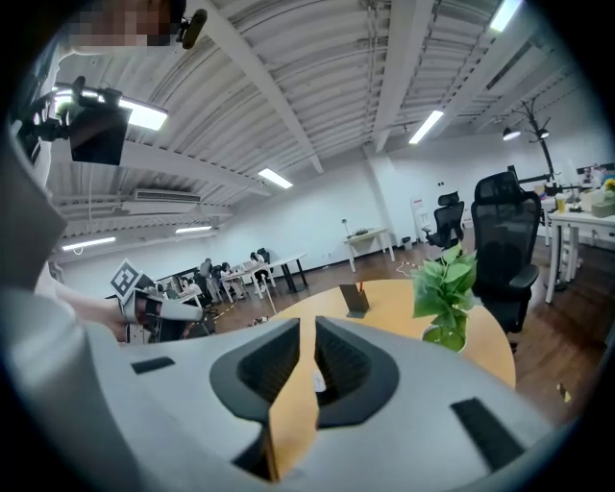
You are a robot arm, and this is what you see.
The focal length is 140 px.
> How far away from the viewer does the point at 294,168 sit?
3.84 m.
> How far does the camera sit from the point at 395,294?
0.62 m.
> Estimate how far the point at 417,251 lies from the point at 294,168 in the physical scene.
3.84 m.
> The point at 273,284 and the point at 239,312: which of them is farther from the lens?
The point at 273,284.
